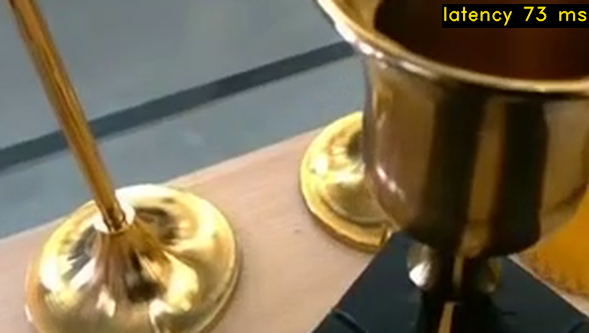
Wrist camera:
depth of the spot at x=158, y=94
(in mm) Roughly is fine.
Estimated at 1773 mm.
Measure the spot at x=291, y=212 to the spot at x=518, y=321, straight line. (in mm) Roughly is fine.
I get 166 mm.
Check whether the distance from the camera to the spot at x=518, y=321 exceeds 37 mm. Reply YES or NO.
YES
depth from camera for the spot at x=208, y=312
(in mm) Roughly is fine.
I'd estimate 207 mm.
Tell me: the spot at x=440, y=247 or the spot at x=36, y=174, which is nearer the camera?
Pretty sure it's the spot at x=440, y=247.
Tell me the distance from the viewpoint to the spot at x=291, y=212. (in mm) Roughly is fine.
It's 235 mm away.
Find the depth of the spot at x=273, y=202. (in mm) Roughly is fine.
I'd estimate 239 mm.
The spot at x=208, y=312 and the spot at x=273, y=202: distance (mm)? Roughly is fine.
Roughly 49 mm.
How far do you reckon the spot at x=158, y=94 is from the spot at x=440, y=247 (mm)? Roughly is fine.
I'd say 1750 mm.
